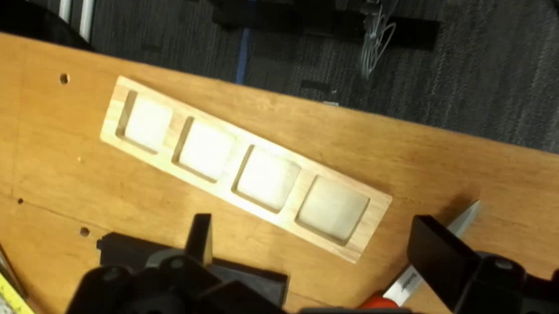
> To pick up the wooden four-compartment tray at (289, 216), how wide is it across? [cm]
5.5
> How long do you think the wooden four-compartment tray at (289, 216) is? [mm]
222
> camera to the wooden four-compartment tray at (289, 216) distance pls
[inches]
10.7
